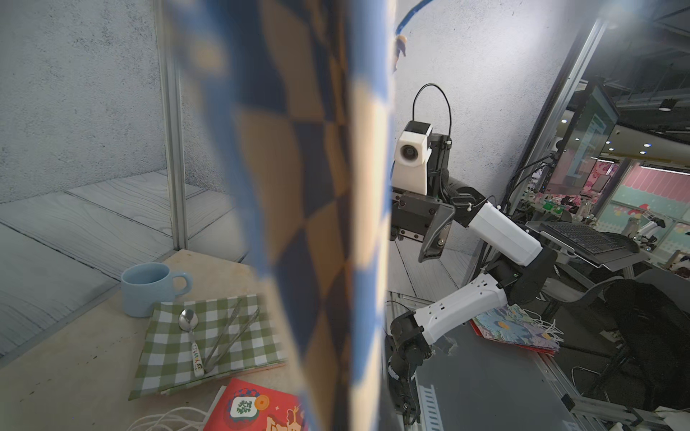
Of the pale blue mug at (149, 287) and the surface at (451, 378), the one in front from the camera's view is the pale blue mug at (149, 287).
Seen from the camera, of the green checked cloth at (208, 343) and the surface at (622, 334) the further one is the surface at (622, 334).
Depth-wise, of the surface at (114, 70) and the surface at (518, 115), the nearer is the surface at (114, 70).
